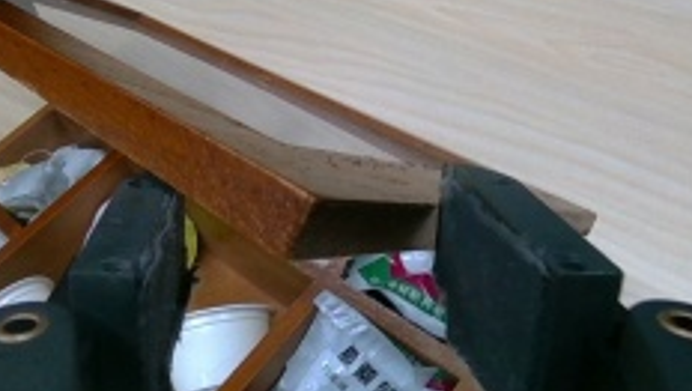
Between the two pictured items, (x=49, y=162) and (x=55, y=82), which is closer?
(x=55, y=82)

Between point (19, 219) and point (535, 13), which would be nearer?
point (19, 219)

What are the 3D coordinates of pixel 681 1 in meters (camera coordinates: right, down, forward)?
(0.190, -0.112, 0.397)

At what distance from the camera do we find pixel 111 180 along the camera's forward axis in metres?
0.298

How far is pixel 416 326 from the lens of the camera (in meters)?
0.232

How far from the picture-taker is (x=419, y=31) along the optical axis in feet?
1.336

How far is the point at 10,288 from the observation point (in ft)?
0.852

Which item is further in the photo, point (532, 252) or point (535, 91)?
point (535, 91)

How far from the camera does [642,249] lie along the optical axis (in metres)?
0.302

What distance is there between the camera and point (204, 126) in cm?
7.9

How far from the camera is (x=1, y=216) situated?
0.938 ft

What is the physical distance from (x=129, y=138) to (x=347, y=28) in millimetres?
351

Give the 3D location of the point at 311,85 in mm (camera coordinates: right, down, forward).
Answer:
(-22, -66, 389)

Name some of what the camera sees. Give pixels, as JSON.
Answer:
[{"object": "glass pane", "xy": [222, 88]}]

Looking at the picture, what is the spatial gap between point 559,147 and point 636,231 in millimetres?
56

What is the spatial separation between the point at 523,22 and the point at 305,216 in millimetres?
365

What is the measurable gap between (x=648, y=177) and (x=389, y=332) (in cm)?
16.5

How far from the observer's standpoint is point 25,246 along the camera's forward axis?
0.276m
